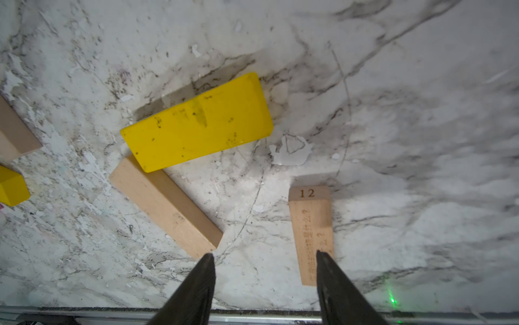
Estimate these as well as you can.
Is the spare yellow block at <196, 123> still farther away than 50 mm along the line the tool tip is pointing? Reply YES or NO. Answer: NO
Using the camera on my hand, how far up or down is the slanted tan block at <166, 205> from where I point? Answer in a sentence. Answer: Jog 2 mm up.
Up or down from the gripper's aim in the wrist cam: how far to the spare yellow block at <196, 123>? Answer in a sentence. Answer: Move 61 mm up.
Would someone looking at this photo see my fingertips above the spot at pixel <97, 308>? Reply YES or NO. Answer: YES.
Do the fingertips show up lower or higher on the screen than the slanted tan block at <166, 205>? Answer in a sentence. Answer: The fingertips are lower in the picture.
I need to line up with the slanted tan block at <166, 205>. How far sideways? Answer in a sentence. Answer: It comes to 70 mm to the left.
